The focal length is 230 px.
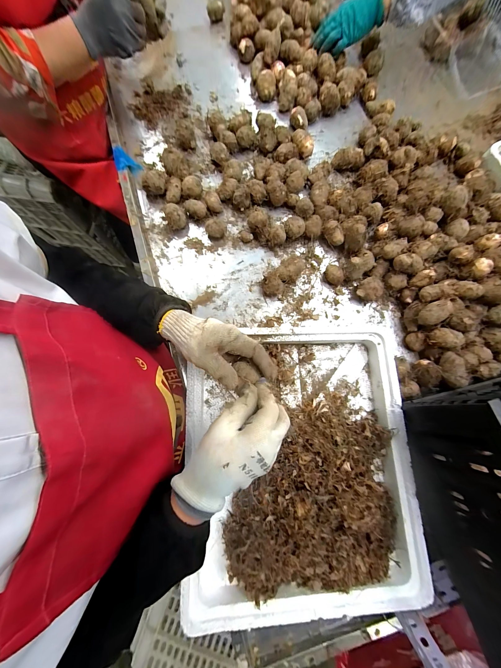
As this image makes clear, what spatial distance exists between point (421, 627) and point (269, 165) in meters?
0.887

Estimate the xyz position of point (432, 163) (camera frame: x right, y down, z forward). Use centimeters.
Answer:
(43.9, -41.3, 55.5)

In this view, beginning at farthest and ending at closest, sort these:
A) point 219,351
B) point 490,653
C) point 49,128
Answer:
point 49,128, point 490,653, point 219,351

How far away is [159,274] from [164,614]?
0.811 m

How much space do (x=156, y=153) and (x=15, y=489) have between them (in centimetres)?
70.9

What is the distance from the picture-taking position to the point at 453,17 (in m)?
0.636

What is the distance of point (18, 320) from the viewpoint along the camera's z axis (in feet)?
0.547

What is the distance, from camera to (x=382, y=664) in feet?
1.636

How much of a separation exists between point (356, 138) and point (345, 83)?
0.141 meters

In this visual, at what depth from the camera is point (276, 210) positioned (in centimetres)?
54.6

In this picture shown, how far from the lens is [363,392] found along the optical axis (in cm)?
45.3

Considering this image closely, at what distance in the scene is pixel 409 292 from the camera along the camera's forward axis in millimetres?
476

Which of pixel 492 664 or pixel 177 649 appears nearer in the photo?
pixel 492 664

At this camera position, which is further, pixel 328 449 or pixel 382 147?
pixel 382 147

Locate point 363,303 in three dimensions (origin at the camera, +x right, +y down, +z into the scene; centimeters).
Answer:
(25.0, -6.8, 50.6)

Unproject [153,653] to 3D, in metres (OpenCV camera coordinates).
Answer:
(-0.229, 0.755, 0.543)

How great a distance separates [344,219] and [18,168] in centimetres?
111.1

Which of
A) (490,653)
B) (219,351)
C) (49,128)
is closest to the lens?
(219,351)

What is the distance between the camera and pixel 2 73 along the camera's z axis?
38.2 centimetres

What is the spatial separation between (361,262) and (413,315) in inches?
5.94

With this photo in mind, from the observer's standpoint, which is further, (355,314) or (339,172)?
(339,172)

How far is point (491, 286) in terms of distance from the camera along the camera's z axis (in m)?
0.443

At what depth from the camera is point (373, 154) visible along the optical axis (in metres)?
0.529
